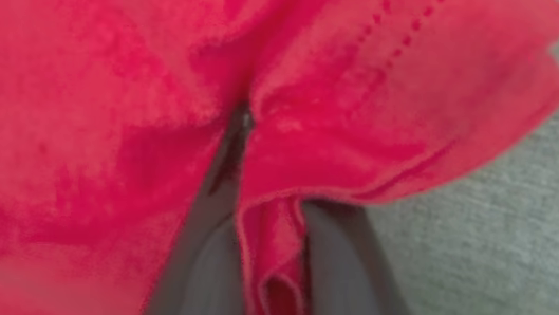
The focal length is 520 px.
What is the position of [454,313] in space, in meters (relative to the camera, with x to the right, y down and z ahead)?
(0.032, 0.028, 0.101)

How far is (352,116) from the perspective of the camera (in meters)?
0.092

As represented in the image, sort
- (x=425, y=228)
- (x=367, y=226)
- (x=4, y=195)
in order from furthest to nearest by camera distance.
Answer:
(x=4, y=195)
(x=425, y=228)
(x=367, y=226)

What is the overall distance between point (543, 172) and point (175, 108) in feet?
0.222

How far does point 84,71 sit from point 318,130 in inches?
2.14

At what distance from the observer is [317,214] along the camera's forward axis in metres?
0.078

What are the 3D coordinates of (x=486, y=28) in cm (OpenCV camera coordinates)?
(3.3, -2.1, 8.2)

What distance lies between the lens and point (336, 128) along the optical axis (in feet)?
0.302

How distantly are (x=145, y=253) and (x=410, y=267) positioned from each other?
0.054 meters

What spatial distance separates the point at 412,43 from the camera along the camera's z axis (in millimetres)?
85

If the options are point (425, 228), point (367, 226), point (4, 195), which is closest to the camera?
point (367, 226)

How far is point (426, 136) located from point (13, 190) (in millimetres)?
93

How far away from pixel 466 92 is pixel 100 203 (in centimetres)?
7.9

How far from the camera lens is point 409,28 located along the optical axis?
8.4 cm

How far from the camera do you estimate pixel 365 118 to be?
0.091 m

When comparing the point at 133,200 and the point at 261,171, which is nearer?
the point at 261,171

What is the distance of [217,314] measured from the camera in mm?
66

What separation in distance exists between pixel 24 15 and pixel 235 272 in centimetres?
8.1

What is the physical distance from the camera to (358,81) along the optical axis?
0.090 m

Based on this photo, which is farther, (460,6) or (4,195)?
(4,195)

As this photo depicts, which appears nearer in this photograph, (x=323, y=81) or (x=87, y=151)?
(x=323, y=81)

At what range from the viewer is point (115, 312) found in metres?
0.119

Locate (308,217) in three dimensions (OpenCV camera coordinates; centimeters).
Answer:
(0.4, 0.8, 7.8)
